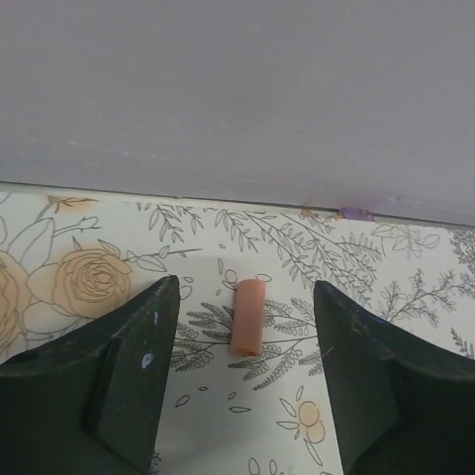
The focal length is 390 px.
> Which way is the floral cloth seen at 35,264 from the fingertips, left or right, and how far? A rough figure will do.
About 7 cm to the left, I think.
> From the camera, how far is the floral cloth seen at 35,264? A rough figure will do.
The camera is 13 cm from the floral cloth seen at 35,264.
